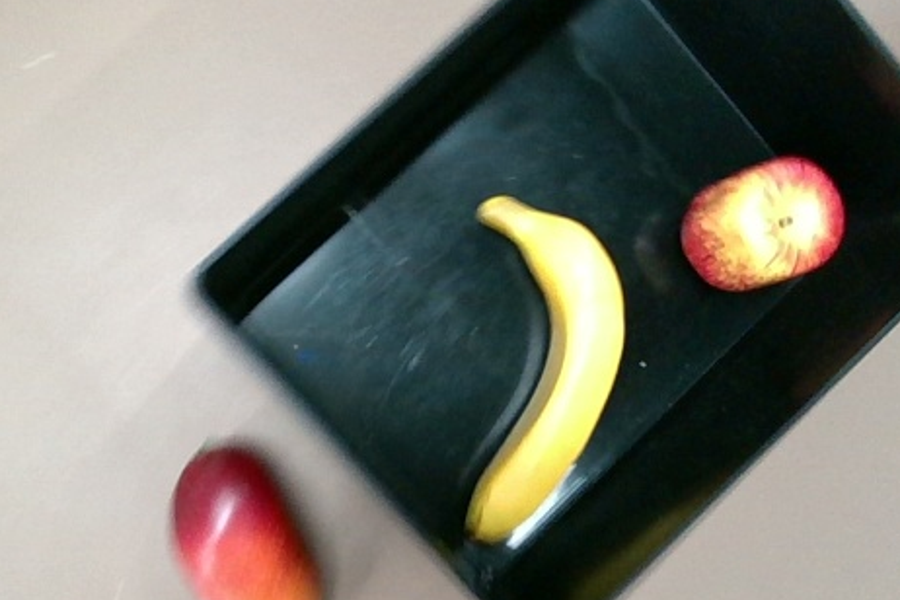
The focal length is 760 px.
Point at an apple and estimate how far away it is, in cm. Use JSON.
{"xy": [762, 226], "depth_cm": 38.1}
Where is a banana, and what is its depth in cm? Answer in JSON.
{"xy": [567, 258], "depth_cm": 40.2}
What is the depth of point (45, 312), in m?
0.412
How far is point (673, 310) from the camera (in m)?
0.449
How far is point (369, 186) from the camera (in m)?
0.423
